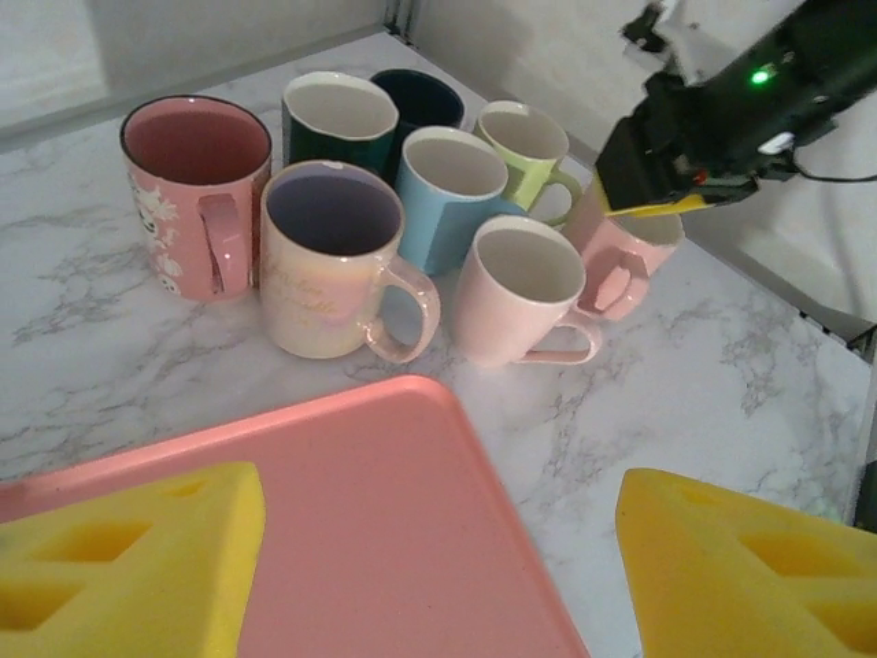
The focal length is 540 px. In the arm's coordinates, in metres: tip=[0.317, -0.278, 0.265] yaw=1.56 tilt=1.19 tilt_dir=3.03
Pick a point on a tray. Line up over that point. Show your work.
Tray: at (343, 535)
Spot straight below the gripper: (324, 656)
Gap right in the image ~ 0.002 m
Gap up in the image ~ 0.064 m
Image right, in the arm's axes = (cos(yaw), sin(yaw)) = (cos(1.56), sin(1.56)) = (0.011, 1.000)
Image up, in the arm's axes = (-sin(yaw), cos(yaw)) = (-1.000, 0.011)
Move = gap right * image right + gap up * image up = 0.002 * (0.011, 1.000) + 0.064 * (-1.000, 0.011) = (-0.064, 0.003) m
Target = tip + move = (0.317, -0.278) + (-0.064, 0.003) = (0.253, -0.275) m
Length of the move = sqrt((-0.064)**2 + 0.003**2) = 0.064 m
Lined up before moving (within 0.02 m)? 0.064 >= 0.02, so no
